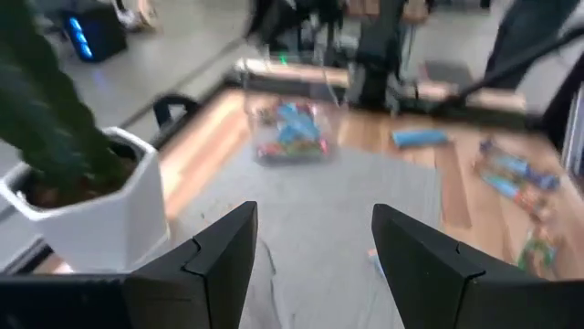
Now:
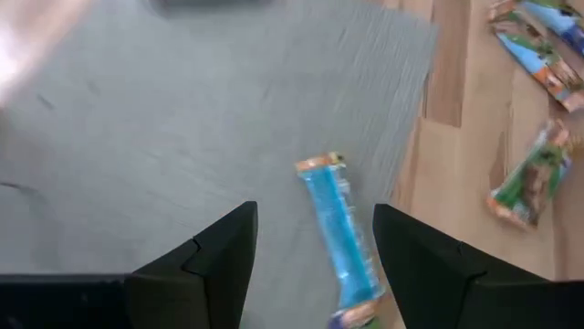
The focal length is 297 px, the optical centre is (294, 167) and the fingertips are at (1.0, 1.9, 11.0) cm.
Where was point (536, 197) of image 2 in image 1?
[538, 272]
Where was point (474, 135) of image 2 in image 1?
[483, 234]
